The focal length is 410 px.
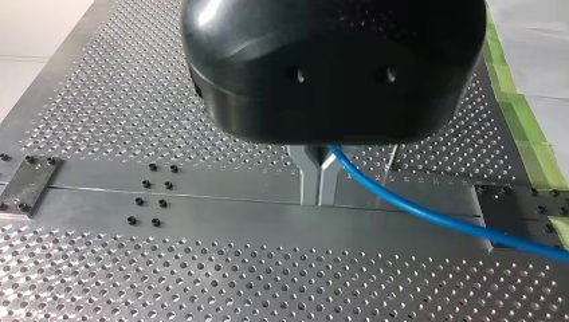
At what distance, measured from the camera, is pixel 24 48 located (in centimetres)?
169.8

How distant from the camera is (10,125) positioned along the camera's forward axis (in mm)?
621

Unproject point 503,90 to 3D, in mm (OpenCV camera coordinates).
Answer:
(371, -144, 707)

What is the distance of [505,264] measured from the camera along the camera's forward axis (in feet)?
1.602

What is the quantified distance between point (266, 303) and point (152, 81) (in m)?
0.445

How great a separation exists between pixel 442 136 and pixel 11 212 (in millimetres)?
608

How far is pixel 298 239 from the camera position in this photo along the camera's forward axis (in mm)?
504

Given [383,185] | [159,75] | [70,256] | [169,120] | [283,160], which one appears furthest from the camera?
[159,75]

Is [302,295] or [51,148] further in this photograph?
[51,148]

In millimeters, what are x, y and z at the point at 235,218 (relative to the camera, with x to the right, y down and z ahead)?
(-69, 57, 523)

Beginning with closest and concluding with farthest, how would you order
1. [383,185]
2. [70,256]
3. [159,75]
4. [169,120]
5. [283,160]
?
[70,256], [383,185], [283,160], [169,120], [159,75]

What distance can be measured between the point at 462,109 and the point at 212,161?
0.414 metres

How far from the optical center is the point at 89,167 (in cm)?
57.3

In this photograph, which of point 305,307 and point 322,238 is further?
point 322,238

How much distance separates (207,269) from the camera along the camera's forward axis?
0.476 meters

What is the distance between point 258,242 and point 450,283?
22.9 cm

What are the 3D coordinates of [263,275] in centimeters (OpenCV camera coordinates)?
(-2.9, 11.8, 47.2)

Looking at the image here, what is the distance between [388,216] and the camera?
0.531m

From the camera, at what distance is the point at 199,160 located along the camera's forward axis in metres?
0.587

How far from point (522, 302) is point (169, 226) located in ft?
1.387

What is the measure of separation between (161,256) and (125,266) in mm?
41

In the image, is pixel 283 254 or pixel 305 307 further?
pixel 283 254

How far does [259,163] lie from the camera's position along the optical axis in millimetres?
588
